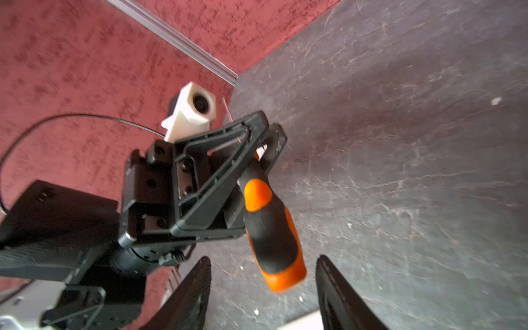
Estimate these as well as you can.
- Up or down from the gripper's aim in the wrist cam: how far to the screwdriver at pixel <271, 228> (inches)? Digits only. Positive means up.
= 0.7
